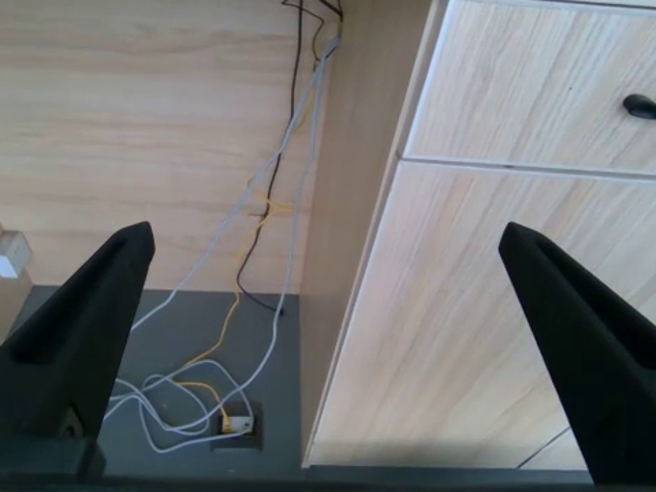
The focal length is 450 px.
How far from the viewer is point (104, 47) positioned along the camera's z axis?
810mm

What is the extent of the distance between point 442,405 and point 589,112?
500 mm

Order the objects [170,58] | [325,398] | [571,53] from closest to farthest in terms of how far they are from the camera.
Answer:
[571,53] < [325,398] < [170,58]

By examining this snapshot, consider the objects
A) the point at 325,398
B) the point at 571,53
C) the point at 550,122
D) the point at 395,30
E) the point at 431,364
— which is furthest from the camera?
the point at 325,398

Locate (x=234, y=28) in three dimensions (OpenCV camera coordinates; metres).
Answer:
(-0.162, -0.374, 0.798)

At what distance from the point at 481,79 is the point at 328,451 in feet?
2.397

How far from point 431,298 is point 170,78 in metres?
0.640

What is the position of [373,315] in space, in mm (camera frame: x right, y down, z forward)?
(53, 82, 549)

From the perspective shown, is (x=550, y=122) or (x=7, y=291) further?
(x=7, y=291)

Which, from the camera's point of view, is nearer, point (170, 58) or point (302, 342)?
point (170, 58)

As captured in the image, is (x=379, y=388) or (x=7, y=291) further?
(x=7, y=291)

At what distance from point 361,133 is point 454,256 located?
0.178 meters

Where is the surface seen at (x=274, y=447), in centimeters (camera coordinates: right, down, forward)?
(-12.2, 45.6, 103.0)

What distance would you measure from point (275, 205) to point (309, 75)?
1.046ft

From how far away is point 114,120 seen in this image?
0.907 metres

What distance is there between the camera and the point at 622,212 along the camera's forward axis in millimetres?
444

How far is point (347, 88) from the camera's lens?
652 millimetres

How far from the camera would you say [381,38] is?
0.463 meters

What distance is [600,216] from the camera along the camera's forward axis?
0.447 metres

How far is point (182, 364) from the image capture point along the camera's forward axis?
1.120 m

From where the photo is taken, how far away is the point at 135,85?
2.817 feet

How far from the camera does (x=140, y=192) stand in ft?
3.385

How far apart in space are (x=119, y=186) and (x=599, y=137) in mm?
931
